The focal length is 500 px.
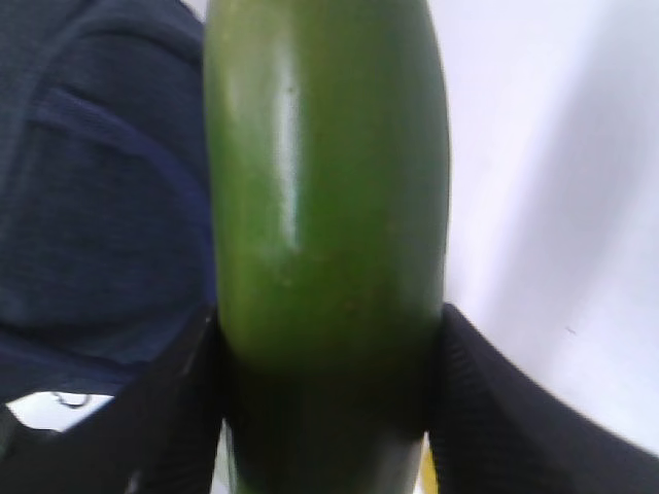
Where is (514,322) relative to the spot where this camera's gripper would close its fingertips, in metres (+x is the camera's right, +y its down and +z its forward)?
(0.102, 0.027, 0.161)

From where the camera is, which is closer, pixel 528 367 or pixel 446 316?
pixel 446 316

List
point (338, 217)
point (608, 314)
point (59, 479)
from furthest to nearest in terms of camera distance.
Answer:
point (608, 314), point (338, 217), point (59, 479)

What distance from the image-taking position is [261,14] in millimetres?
77

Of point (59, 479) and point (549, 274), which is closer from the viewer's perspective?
point (59, 479)

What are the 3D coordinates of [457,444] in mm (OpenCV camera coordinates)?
(23, 39, 92)

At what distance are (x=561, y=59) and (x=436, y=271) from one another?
0.246m

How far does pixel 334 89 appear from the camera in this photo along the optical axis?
7.7 cm

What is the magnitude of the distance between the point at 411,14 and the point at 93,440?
0.077m

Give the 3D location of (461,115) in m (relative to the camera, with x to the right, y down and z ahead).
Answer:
(0.080, -0.069, 0.311)

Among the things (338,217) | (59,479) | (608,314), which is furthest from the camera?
(608,314)

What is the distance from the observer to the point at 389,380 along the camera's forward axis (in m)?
0.095

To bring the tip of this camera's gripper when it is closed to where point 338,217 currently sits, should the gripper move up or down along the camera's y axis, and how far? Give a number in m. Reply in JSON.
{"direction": "up", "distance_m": 0.027}

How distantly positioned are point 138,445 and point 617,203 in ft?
0.880

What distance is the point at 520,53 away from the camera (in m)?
0.300

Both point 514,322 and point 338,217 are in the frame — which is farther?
point 514,322

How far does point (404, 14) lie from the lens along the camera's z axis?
79mm

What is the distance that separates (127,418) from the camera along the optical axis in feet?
0.239

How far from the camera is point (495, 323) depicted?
286 millimetres

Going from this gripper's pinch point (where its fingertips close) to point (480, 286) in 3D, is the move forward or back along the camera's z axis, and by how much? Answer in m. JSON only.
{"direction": "forward", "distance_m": 0.170}

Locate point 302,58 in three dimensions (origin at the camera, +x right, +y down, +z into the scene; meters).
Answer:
(-0.004, -0.026, 0.076)

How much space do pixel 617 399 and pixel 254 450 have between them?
22.1 cm

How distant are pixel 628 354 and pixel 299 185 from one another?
0.798ft

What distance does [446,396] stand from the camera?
3.84 inches

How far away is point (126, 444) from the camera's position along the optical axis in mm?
66

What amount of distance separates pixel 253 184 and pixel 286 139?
10 millimetres

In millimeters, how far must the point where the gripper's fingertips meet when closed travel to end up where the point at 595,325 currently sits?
201
